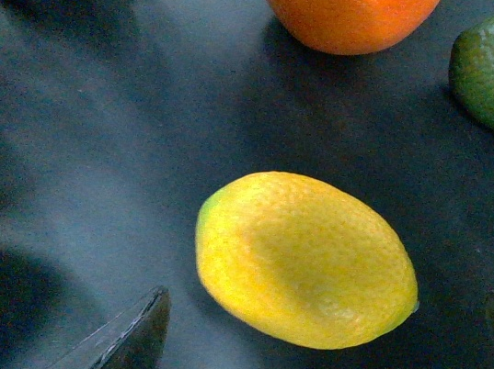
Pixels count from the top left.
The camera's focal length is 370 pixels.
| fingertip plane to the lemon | 15 millimeters. |
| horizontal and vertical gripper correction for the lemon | Left by 5 millimeters, then up by 2 millimeters. |
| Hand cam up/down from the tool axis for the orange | Up. |
